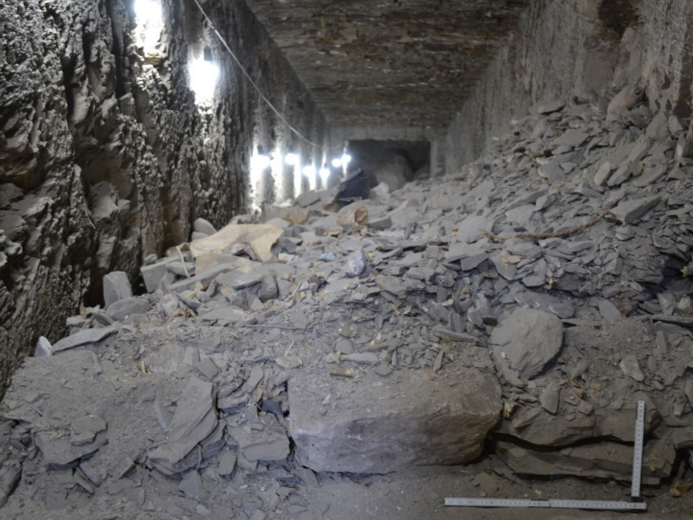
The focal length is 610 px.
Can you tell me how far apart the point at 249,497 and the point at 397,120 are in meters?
11.9

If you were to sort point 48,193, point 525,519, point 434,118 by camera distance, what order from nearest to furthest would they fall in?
point 525,519 → point 48,193 → point 434,118

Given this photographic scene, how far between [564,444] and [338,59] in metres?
7.59

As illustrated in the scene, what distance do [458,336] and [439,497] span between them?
897 mm

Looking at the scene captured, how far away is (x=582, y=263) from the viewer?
3.65 metres

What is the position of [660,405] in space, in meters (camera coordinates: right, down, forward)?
(1.72, 0.80, 3.22)

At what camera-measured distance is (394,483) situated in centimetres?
321

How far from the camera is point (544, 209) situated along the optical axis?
4.21m

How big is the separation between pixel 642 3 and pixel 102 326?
4757 mm

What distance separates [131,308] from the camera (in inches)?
157

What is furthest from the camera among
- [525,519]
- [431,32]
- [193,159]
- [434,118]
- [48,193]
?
[434,118]

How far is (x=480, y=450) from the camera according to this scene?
127 inches

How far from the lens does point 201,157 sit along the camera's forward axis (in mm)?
6202

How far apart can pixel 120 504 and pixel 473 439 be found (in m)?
1.80

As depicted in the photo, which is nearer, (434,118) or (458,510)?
(458,510)

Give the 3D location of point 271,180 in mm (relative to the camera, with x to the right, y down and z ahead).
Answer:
(-1144, -1207, 9334)

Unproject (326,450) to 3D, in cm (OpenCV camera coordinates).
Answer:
(-10, 98, 313)

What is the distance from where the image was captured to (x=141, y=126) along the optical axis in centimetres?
481

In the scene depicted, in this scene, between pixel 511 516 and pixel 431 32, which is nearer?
pixel 511 516

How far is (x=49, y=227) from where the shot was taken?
11.8ft

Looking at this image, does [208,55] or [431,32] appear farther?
[431,32]

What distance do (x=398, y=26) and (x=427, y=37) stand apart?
21.0 inches

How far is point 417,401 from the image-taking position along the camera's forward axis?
3.15 metres
